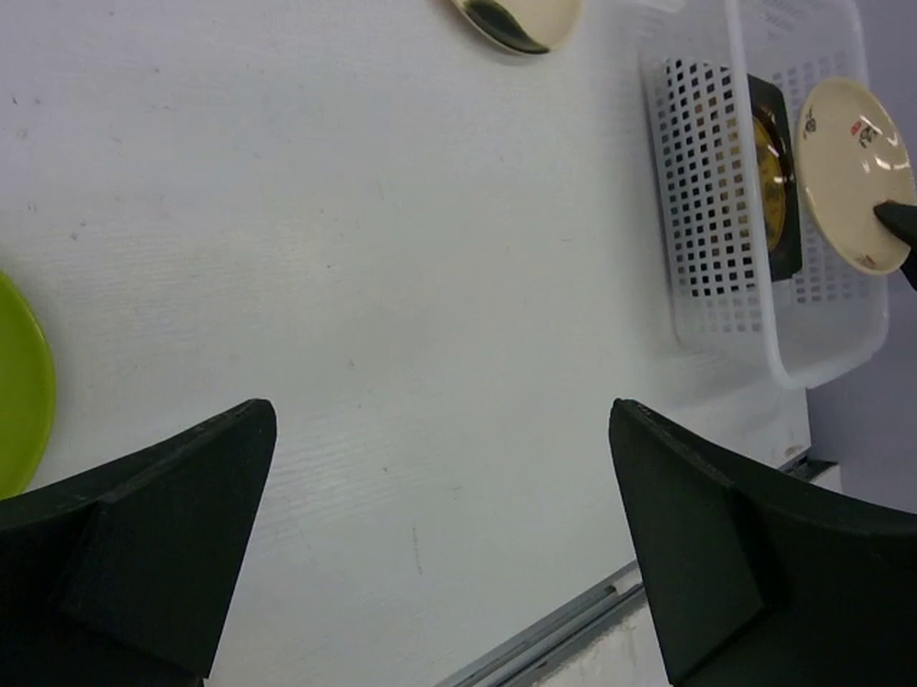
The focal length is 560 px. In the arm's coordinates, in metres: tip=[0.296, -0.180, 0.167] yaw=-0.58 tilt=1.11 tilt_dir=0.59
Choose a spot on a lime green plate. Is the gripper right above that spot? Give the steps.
Lime green plate: at (26, 365)
Where the gripper would land: (249, 408)
Error right in the image ~ -0.092 m
Error up in the image ~ 0.018 m
Image right, in the arm's axes = (cos(yaw), sin(yaw)) = (cos(-0.58), sin(-0.58)) = (0.836, -0.548)
Image up, in the arm's axes = (-sin(yaw), cos(yaw)) = (0.548, 0.836)
Move = error right * image right + error up * image up = -0.092 * (0.836, -0.548) + 0.018 * (0.548, 0.836) = (-0.067, 0.065) m
Target = tip + move = (0.296, -0.180) + (-0.067, 0.065) = (0.229, -0.115) m
Length of the move = sqrt((-0.067)**2 + 0.065**2) = 0.093 m
Lined up (within 0.02 m)? 0.093 >= 0.02, so no
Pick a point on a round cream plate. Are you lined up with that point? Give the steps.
Round cream plate: at (851, 153)
Where the gripper would land: (249, 408)
Error right in the image ~ 0.403 m
Error up in the image ~ 0.189 m
Image right, in the arm's axes = (cos(yaw), sin(yaw)) = (cos(-0.58), sin(-0.58)) = (0.836, -0.548)
Image up, in the arm's axes = (-sin(yaw), cos(yaw)) = (0.548, 0.836)
Move = error right * image right + error up * image up = 0.403 * (0.836, -0.548) + 0.189 * (0.548, 0.836) = (0.440, -0.063) m
Target = tip + move = (0.296, -0.180) + (0.440, -0.063) = (0.736, -0.243) m
Length of the move = sqrt(0.440**2 + (-0.063)**2) = 0.444 m
Lined up (within 0.02 m)? 0.444 >= 0.02, so no
